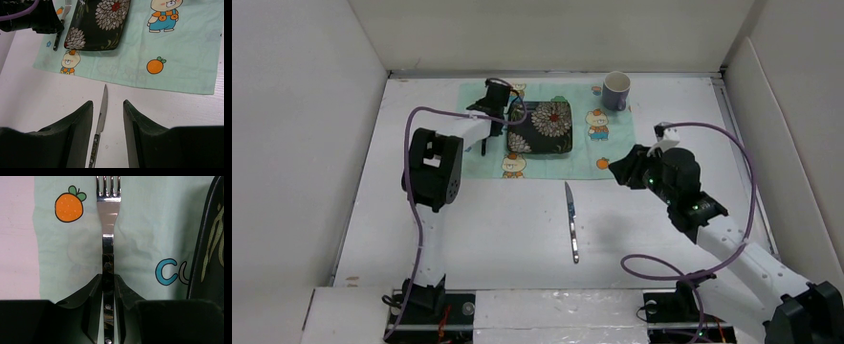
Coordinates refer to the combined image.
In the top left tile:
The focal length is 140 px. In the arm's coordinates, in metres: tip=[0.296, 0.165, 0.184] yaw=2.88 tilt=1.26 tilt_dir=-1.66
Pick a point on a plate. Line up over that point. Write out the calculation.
Plate: at (98, 24)
Where the gripper would land: (148, 117)
Gap right in the picture ≈ -0.111 m
Gap up in the picture ≈ 0.267 m
Picture right, in the arm's axes = (cos(yaw), sin(yaw)) = (cos(2.88), sin(2.88)) = (-0.966, 0.259)
Picture up, in the arm's axes = (-sin(yaw), cos(yaw)) = (-0.259, -0.966)
Move = gap right × picture right + gap up × picture up = -0.111 × (-0.966, 0.259) + 0.267 × (-0.259, -0.966) = (0.038, -0.287) m
New position = tip + move = (0.296, 0.165) + (0.038, -0.287) = (0.334, -0.122) m
Length of the move = √(0.038² + (-0.287)²) = 0.290 m
Lined up to begin with (within 0.02 m)? 0.290 ≥ 0.02, so no
